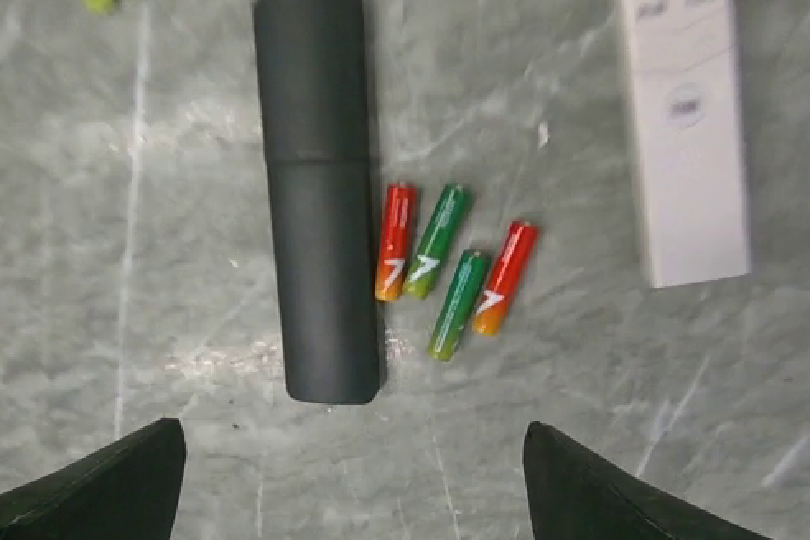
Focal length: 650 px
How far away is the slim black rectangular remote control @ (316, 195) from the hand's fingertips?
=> around 4.5 in
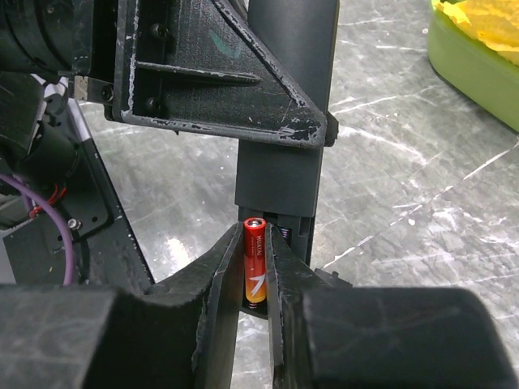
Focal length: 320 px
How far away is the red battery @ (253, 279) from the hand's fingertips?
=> around 0.9 in
